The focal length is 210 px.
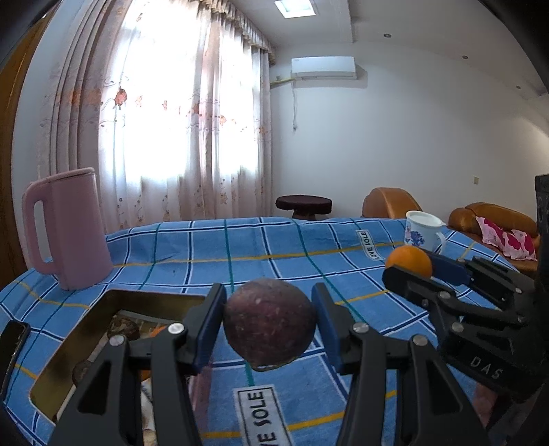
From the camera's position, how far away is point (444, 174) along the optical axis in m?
1.869

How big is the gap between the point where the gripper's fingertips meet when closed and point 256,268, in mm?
248

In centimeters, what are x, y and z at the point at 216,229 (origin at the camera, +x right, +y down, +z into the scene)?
(-10.9, -1.1, 43.4)

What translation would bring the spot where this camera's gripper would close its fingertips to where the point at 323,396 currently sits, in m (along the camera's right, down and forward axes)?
(0.049, 0.109, 0.010)

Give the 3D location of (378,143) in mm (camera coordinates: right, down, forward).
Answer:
(1320, -1099, 2098)

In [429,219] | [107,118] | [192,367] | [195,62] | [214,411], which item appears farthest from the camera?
[195,62]

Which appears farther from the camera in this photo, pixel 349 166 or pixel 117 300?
pixel 349 166

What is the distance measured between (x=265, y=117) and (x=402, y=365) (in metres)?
2.597

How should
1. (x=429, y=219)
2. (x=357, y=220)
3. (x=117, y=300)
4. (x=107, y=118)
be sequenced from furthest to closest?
1. (x=107, y=118)
2. (x=357, y=220)
3. (x=429, y=219)
4. (x=117, y=300)

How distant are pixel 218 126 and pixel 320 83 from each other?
1.585m

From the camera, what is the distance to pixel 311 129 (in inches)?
91.61

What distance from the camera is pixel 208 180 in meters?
1.525

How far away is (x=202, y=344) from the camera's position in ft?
0.237

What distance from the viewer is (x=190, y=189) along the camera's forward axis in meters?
1.357

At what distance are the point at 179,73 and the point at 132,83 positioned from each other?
40.6 cm

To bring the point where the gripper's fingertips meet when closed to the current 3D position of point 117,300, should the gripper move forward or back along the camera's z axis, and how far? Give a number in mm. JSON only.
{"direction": "forward", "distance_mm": 85}

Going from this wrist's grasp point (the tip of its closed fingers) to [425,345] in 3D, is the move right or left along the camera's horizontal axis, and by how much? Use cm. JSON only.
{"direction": "right", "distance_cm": 6.3}

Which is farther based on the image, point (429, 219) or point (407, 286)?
point (429, 219)

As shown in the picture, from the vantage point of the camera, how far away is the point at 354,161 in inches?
89.39

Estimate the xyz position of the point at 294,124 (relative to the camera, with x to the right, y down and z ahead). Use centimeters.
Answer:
(33.1, -139.1, 237.3)

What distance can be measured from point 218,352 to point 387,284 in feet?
0.581

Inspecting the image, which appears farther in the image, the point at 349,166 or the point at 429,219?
the point at 349,166

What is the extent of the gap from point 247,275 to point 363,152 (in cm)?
243.4

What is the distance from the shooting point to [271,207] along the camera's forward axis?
261.4 centimetres

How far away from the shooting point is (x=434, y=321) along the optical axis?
0.080 meters

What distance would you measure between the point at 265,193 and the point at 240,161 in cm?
56.6

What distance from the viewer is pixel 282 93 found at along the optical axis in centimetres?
227.3
